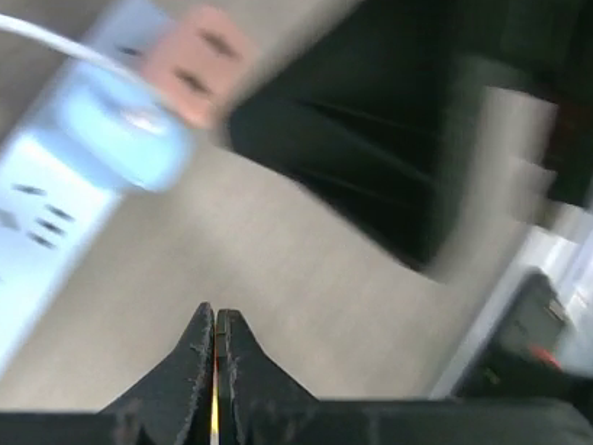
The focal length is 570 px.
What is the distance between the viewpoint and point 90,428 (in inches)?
1.26

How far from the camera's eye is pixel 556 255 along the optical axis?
0.473m

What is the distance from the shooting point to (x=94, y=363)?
0.243 m

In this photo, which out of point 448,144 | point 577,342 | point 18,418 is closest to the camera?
point 18,418

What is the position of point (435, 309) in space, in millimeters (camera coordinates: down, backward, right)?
(58, -386, 91)

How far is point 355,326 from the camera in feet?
1.119

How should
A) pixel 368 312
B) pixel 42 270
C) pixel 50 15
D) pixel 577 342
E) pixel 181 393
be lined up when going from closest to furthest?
pixel 181 393
pixel 42 270
pixel 50 15
pixel 368 312
pixel 577 342

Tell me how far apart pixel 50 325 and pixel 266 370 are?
165 millimetres

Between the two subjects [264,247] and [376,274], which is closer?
[264,247]

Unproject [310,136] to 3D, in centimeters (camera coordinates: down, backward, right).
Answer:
(-2.1, -14.6, 0.3)

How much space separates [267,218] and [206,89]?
4.56 inches

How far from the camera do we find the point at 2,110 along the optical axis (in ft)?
0.717

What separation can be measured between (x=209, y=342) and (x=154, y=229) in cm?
15.6

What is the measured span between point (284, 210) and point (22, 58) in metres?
0.148

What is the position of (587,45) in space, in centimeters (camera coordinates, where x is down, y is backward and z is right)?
(-3.1, -10.8, 5.1)

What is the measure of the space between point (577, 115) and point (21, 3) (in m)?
0.206

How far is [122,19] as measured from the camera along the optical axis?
0.730ft

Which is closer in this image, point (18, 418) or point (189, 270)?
point (18, 418)

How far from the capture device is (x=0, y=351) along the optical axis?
0.637ft

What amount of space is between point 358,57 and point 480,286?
1.063ft

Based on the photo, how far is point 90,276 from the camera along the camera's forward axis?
0.241 meters

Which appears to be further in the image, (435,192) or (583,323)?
(583,323)

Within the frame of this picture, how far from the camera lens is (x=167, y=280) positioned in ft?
0.868
